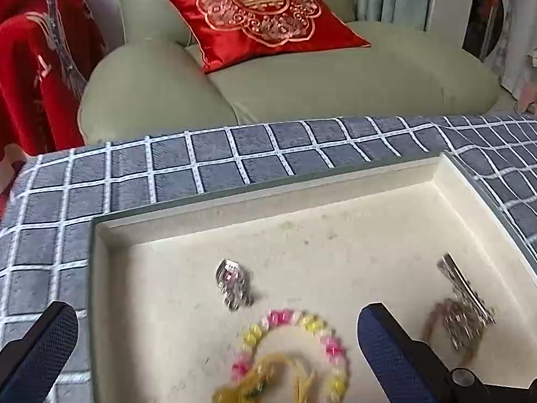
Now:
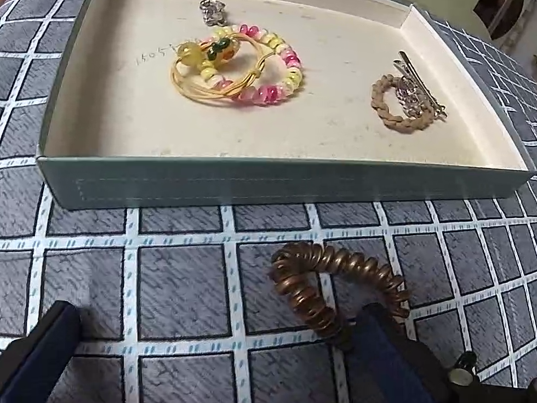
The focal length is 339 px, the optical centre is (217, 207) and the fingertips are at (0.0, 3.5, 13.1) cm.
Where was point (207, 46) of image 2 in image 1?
[244, 384]
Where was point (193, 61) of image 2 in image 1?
out of view
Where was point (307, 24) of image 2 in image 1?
[336, 251]
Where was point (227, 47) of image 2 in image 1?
[266, 384]
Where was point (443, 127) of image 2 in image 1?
[493, 334]
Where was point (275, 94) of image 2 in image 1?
out of view
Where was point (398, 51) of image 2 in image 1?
[440, 254]
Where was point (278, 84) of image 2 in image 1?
[324, 402]
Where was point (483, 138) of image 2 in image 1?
[535, 326]
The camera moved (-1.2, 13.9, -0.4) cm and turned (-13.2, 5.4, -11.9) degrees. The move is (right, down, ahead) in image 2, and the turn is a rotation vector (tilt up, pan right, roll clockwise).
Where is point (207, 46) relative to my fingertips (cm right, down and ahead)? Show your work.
Same point in image 1: (244, 384)
Lens distortion: too large to triangulate
Depth ≈ 16.9 cm
Right of the camera ≈ -0.5 cm
Down from the camera ≈ -8.7 cm
Offset = (right, down, depth) - fingertips = (-0.5, -8.7, 16.9) - (0.0, 3.5, 13.1) = (-0.5, -12.2, 3.8) cm
Would the fingertips close on that exact spot? no
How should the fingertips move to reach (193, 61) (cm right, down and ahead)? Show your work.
Same point in image 1: out of view, so can't triangulate
Depth ≈ 16.8 cm
Right of the camera ≈ -1.3 cm
Down from the camera ≈ -7.8 cm
Offset = (right, down, depth) - fingertips = (-1.3, -7.8, 16.8) - (0.0, 3.5, 13.1) = (-1.3, -11.3, 3.7) cm
Would the fingertips close on that exact spot? no
